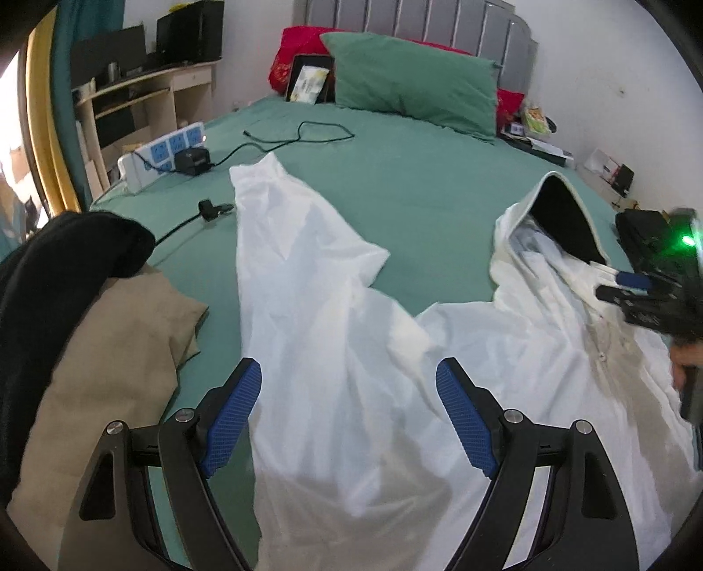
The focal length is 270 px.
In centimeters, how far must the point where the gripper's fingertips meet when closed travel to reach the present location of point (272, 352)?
5.6

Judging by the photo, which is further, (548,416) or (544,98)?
(544,98)

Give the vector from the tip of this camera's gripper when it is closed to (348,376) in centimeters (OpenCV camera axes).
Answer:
(0.0, 1.4, 1.4)

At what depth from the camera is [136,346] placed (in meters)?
0.121

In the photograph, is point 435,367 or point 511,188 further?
point 511,188

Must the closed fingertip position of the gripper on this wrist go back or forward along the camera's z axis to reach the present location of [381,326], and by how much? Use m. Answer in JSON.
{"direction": "forward", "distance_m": 0.036}

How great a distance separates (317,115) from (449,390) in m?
0.853

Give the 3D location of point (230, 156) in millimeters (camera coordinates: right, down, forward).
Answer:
(-219, -243, 426)

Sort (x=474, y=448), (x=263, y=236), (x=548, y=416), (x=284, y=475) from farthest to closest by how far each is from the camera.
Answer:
(x=263, y=236) > (x=548, y=416) > (x=284, y=475) > (x=474, y=448)

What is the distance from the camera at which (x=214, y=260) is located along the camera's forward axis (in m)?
0.237

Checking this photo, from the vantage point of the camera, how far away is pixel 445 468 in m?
0.117

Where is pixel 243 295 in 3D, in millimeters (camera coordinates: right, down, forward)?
(-79, 6, 192)

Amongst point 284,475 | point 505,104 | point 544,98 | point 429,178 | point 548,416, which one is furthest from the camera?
point 544,98

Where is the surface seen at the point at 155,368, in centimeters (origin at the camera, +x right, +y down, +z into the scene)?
(-11.8, 4.9, 12.9)

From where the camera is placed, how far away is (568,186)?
236 mm

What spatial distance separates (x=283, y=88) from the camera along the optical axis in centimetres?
90.1

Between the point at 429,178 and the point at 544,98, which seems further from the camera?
the point at 544,98

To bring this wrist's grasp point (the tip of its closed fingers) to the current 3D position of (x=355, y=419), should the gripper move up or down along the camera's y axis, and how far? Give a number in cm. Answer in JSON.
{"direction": "down", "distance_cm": 3.5}

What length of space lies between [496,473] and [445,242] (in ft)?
0.883

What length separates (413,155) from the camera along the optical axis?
1.632 feet

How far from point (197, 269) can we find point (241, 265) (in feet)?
0.175

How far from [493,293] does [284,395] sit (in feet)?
0.704

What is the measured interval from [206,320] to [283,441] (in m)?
0.116

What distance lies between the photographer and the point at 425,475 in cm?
11.4

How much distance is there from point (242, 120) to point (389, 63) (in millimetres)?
547

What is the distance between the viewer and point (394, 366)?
0.151 m

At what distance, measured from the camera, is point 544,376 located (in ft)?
0.521
